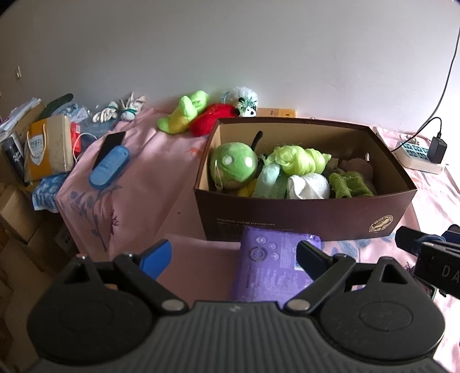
If the arm must grab whichever item is horizontally nearer the right edge of the image, which does it take, the purple soft pack or the black phone? The purple soft pack.
Reading this image like a line of Arabic text, which would you reach first, the black phone or the purple soft pack? The purple soft pack.
